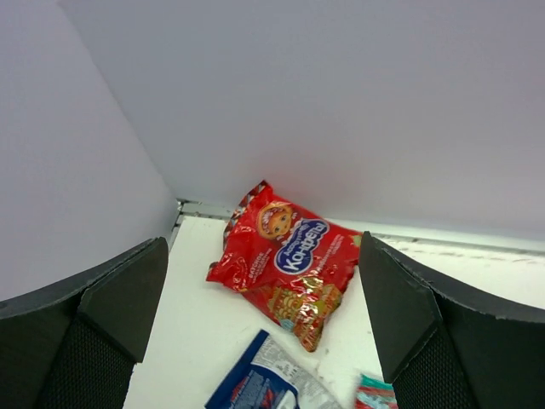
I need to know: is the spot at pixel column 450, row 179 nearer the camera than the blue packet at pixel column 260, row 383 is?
Nope.
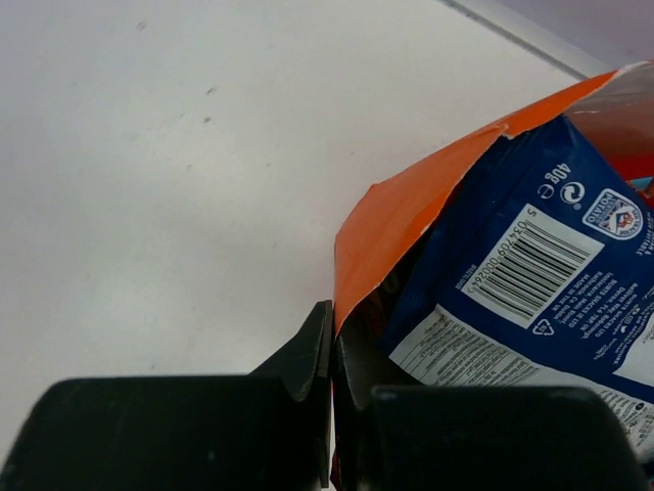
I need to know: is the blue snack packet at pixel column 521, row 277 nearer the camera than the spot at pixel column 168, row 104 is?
Yep.
